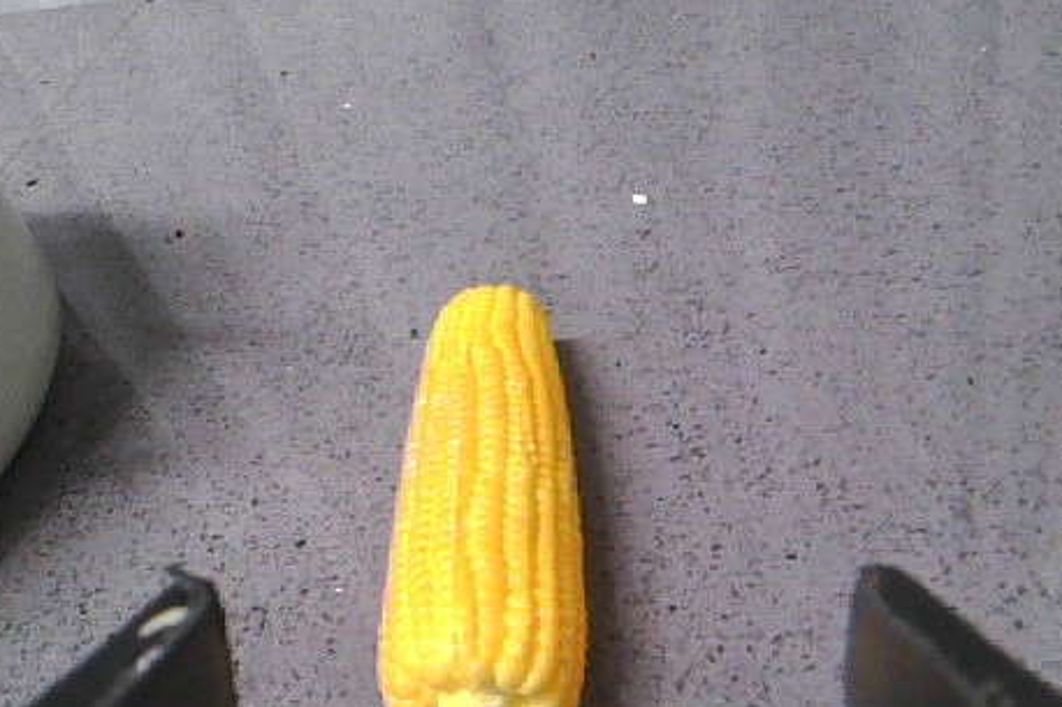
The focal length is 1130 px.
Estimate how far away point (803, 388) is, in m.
0.362
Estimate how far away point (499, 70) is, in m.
0.565
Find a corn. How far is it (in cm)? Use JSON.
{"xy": [483, 645], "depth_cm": 26.0}
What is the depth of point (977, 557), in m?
0.304
